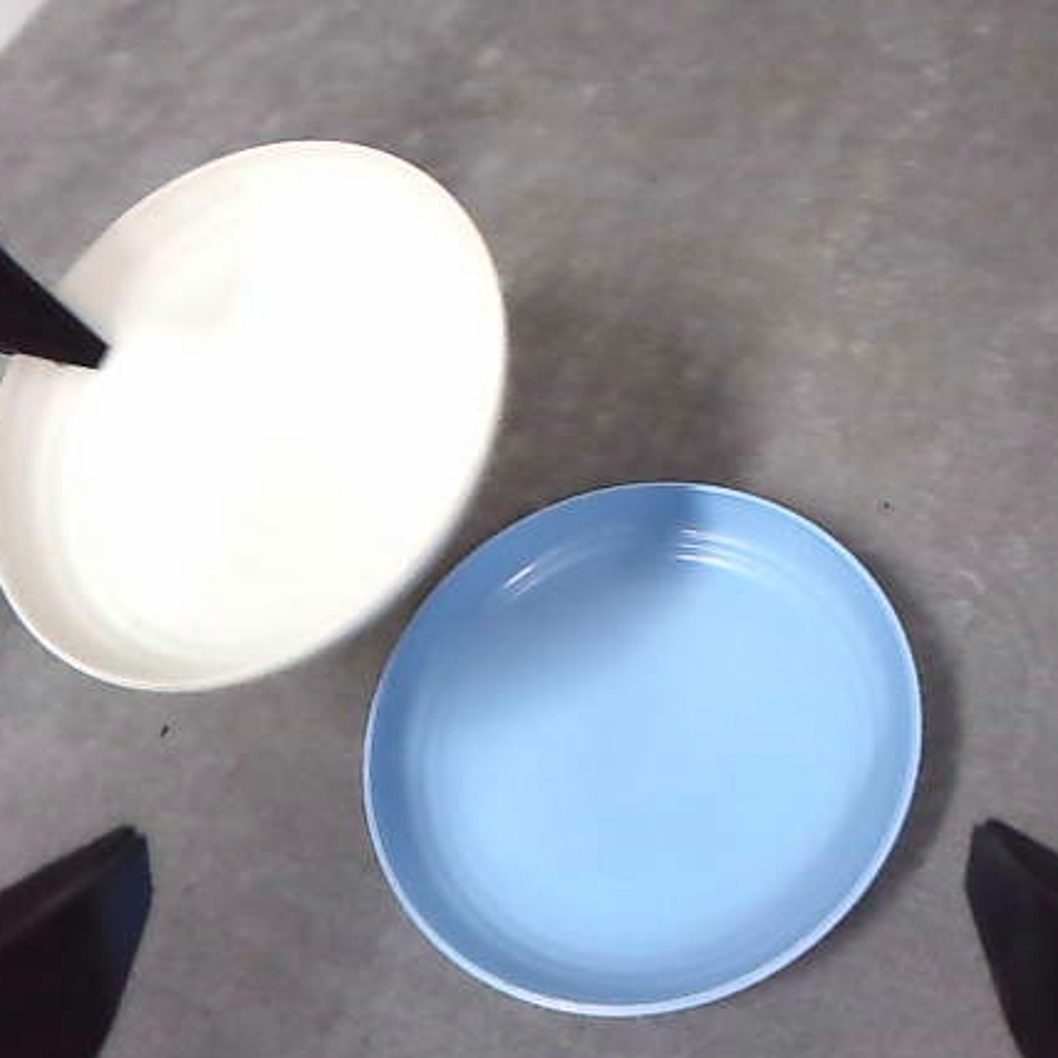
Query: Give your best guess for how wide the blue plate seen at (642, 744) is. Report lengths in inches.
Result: 7.7in.
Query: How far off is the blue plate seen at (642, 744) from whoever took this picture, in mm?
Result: 406mm.
